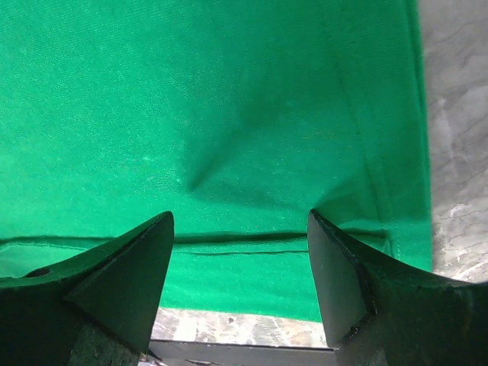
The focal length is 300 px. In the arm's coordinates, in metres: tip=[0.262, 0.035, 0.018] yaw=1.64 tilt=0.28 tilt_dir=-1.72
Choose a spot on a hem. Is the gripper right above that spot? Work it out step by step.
Hem: pixel (252, 244)
Going straight down, the gripper lands at: (244, 206)
Error right in the picture ≈ 0.005 m
Error up in the picture ≈ -0.030 m
Picture right, in the arm's axes = (cos(yaw), sin(yaw)) = (cos(1.64), sin(1.64)) = (-0.069, 0.998)
Picture up, in the arm's axes = (-sin(yaw), cos(yaw)) = (-0.998, -0.069)
Move = error right * picture right + error up * picture up = 0.005 * (-0.069, 0.998) + (-0.030) * (-0.998, -0.069) = (0.030, 0.007) m
Goal = tip + move = (0.262, 0.035) + (0.030, 0.007) = (0.292, 0.042) m
Length of the move = sqrt(0.030^2 + 0.007^2) = 0.031 m
Lined up (within 0.02 m)? 0.031 >= 0.02, so no
